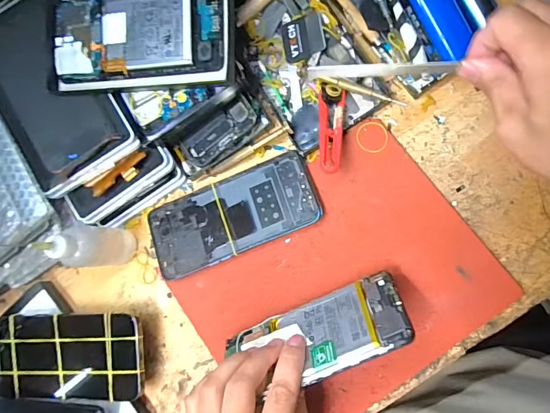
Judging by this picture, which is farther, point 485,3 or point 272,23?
point 272,23

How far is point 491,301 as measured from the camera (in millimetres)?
319

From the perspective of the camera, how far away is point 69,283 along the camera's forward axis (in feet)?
1.41

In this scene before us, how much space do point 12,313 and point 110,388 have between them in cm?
13.3

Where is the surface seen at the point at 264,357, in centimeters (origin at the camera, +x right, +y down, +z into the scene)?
(-0.6, 11.3, 30.1)

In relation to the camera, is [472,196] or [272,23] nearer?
[472,196]

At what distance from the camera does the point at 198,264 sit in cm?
38.1

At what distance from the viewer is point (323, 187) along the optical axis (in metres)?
0.37

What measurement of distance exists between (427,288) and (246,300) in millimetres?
163

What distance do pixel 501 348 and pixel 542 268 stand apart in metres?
0.15

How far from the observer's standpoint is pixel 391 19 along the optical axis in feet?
1.16

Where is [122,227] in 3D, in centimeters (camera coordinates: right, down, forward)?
(-15.0, 2.1, 41.8)

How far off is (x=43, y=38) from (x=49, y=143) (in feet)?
0.30

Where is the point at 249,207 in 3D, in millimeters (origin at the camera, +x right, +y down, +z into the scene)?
(-22, 1, 378)

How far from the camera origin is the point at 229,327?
37.5 cm

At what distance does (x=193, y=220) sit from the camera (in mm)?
392

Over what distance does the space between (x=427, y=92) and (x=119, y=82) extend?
0.27 metres

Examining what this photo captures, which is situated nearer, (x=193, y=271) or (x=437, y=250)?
(x=437, y=250)

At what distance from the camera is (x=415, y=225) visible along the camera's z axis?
1.115 feet

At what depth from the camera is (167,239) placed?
0.39m

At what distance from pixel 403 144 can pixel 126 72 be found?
250 millimetres
